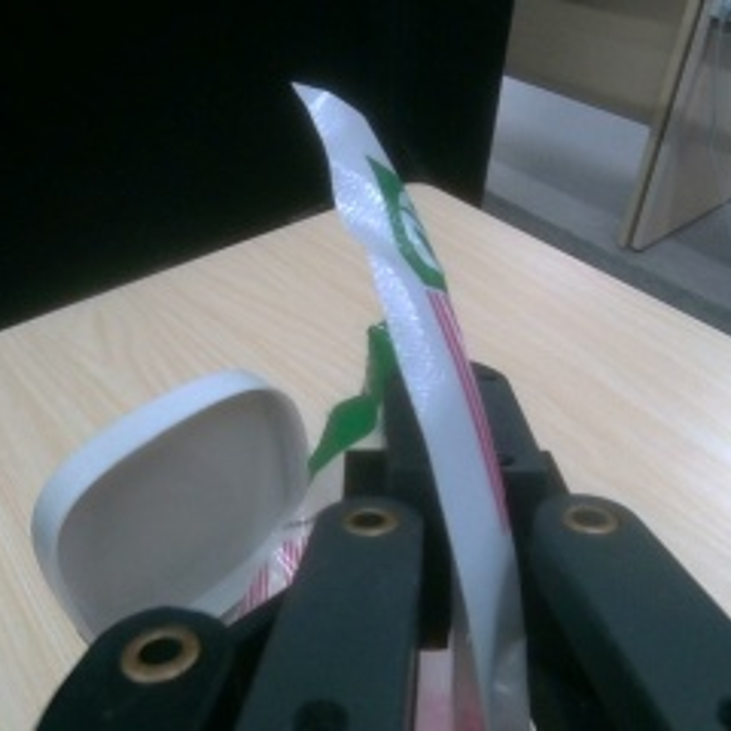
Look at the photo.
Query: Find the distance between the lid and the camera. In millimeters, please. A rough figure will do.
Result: 164 mm
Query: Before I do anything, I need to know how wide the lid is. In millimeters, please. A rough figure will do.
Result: 76 mm
